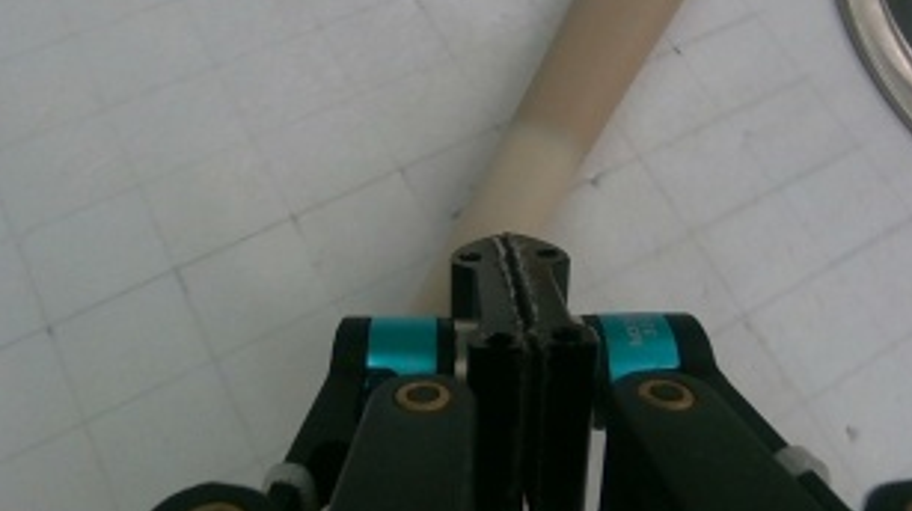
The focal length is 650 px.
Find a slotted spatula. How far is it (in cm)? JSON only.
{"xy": [595, 69], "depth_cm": 13.2}
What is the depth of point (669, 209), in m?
0.134
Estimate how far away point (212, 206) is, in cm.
12.7
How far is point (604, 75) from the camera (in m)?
0.132
